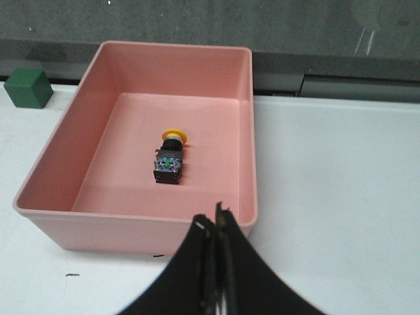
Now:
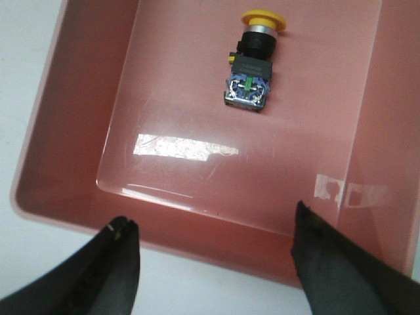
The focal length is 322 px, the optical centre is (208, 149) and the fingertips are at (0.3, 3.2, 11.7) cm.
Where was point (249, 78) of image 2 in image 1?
[167, 159]
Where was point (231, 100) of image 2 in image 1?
[158, 171]
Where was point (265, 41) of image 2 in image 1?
[175, 142]
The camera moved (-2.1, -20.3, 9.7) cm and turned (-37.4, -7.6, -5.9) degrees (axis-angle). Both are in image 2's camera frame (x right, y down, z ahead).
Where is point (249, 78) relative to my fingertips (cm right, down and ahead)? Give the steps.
Match in image 1: (167, 159)
Lens distortion: small
Without the rotation = (167, 159) rotated by (37.4, 7.6, 5.9) degrees = (219, -84)
Disparity in y = -84 - 78 = -162 px
Pixels from centre = -84 - 149 = -233 px
Depth = (focal length * move down - pixels from centre * move ahead) / disparity = (322 * (-20.3) - (-233) * 9.7) / (-162) = (-6536.6 - (-2260.1)) / (-162) = -4276.5 / (-162) = 26.4 cm
Right of the camera = (x - centre x) * depth / focal length = (249 - 208) * 26.4 / 322 = 3.4 cm
Down from the camera = (y - centre y) * depth / focal length = (78 - 149) * 26.4 / 322 = -5.8 cm
From the fingertips = (right, down, depth) - fingertips = (3.4, -5.8, 26.4) - (0.3, 3.2, 11.7) = (3.1, -9.0, 14.7) cm
Between the fingers? no
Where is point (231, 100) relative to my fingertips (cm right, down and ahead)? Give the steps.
Match in image 1: (158, 171)
Lens distortion: small
Without the rotation = (158, 171) rotated by (37.4, 7.6, 5.9) degrees = (207, -67)
Disparity in y = -67 - 100 = -167 px
Pixels from centre = -67 - 149 = -216 px
Depth = (focal length * move down - pixels from centre * move ahead) / disparity = (322 * (-20.3) - (-216) * 9.7) / (-167) = (-6536.6 - (-2095.2)) / (-167) = -4441.4 / (-167) = 26.6 cm
Right of the camera = (x - centre x) * depth / focal length = (231 - 208) * 26.6 / 322 = 1.9 cm
Down from the camera = (y - centre y) * depth / focal length = (100 - 149) * 26.6 / 322 = -4.0 cm
From the fingertips = (right, down, depth) - fingertips = (1.9, -4.0, 26.6) - (0.3, 3.2, 11.7) = (1.6, -7.2, 14.9) cm
Between the fingers? no
